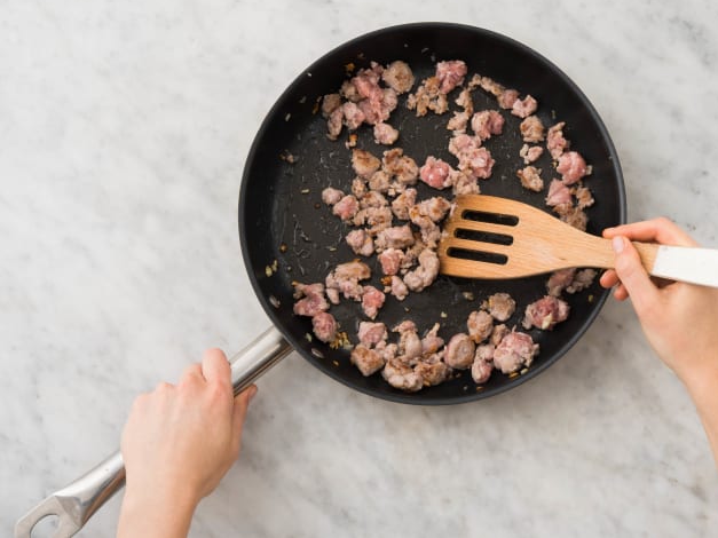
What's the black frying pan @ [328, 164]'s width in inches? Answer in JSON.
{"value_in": 12}
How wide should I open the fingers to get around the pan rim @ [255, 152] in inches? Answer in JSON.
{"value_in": 11}
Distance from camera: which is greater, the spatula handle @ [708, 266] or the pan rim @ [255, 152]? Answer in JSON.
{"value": "pan rim"}
